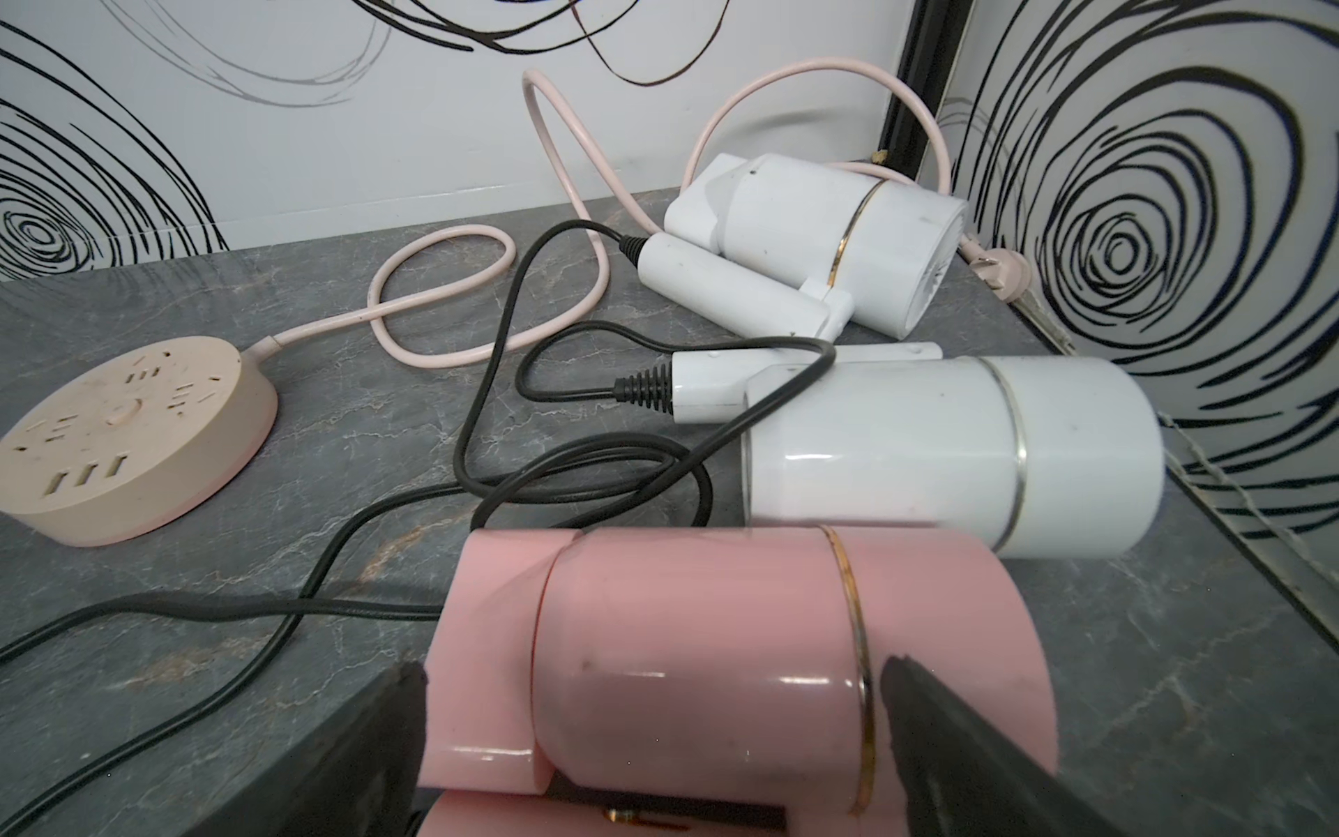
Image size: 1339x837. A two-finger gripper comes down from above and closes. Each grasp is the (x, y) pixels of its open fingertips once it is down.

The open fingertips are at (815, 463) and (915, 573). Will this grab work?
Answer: No

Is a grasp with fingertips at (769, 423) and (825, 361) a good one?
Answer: No

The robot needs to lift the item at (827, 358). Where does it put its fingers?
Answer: [[771, 370], [835, 414]]

